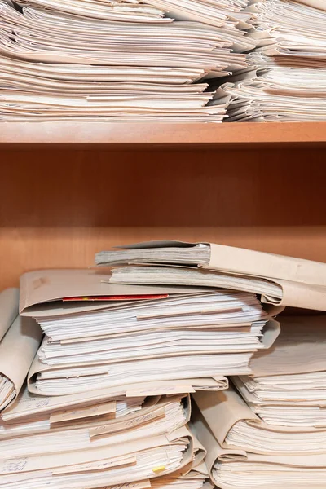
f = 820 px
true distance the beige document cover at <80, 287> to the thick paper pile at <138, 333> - 78 millimeters
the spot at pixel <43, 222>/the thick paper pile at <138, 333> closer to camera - The thick paper pile at <138, 333>
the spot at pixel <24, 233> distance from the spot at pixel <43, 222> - 29 millimeters
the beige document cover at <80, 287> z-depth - 835 millimeters
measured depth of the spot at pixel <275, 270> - 792 millimeters
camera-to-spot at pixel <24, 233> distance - 1031 millimeters
